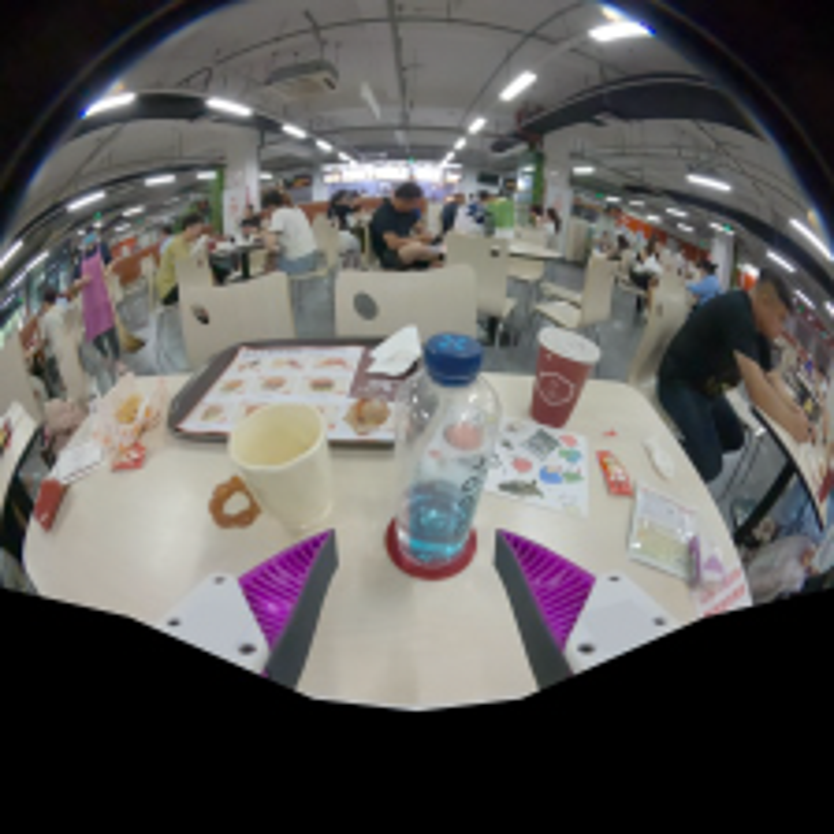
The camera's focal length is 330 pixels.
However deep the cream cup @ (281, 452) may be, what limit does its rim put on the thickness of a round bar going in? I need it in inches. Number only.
3.3
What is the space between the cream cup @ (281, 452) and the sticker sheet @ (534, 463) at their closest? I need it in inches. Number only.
6.8
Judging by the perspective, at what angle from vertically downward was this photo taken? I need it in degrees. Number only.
51
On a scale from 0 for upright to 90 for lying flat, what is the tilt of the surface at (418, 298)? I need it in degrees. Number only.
17
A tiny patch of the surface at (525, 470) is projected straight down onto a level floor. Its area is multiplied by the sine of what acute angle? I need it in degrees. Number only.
89
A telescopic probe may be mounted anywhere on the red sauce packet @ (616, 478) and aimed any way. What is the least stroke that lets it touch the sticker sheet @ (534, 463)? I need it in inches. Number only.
0.6
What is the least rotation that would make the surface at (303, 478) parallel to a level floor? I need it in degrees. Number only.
86
